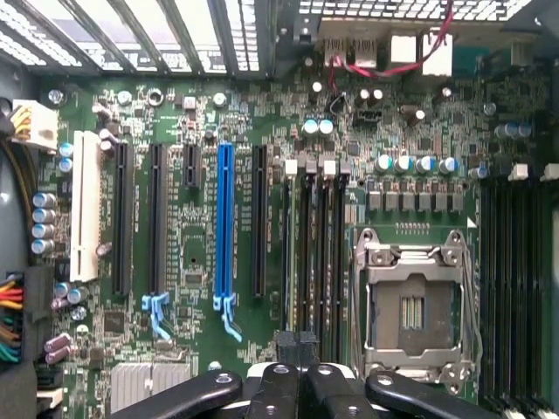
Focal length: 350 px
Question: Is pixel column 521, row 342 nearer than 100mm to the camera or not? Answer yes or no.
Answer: no

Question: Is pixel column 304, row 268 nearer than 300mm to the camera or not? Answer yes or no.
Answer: yes

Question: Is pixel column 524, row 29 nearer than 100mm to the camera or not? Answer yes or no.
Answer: no

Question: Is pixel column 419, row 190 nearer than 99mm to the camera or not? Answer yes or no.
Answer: no

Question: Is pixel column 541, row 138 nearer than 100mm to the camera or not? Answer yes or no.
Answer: no

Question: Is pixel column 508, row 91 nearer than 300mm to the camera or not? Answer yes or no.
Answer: yes

